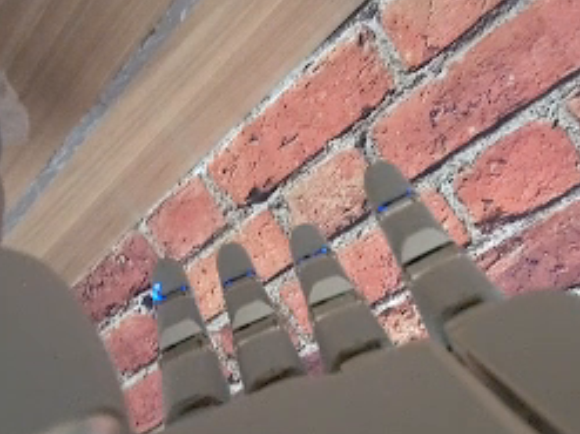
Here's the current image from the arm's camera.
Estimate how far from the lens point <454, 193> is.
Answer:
46.9 centimetres
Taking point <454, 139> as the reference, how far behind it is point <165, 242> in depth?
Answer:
10.1 centimetres
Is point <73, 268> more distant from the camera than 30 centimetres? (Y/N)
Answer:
Y
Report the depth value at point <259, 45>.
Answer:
34.1 centimetres
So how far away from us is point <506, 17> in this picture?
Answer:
42.9 centimetres
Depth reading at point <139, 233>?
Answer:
56.4 centimetres
